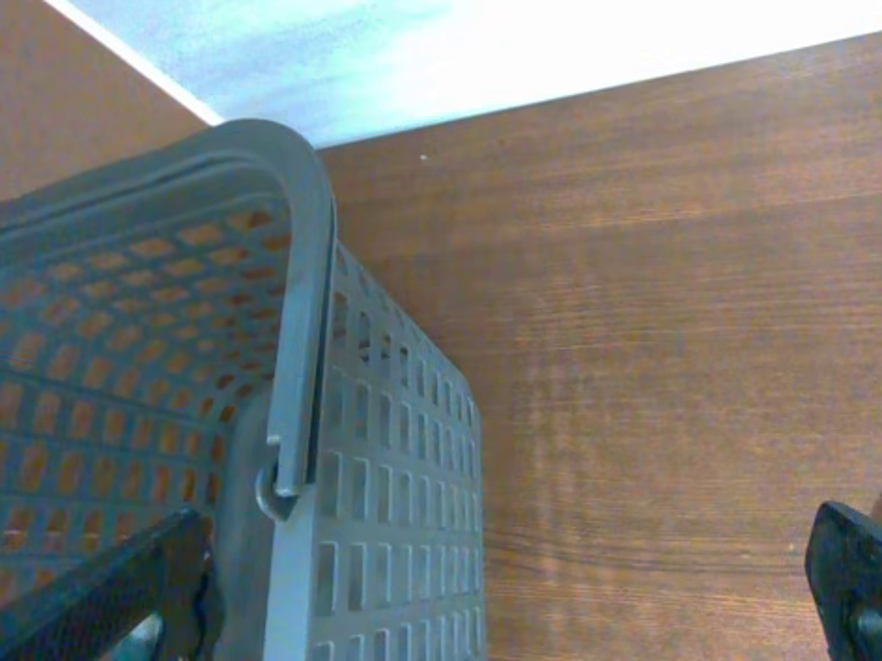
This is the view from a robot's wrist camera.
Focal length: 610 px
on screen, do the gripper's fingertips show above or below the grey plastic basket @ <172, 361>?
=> below
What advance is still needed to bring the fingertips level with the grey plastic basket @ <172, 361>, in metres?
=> 0.319 m
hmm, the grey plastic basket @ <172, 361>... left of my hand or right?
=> left
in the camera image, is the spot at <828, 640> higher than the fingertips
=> no
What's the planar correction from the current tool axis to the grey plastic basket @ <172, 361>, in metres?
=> left 0.254 m / down 0.149 m
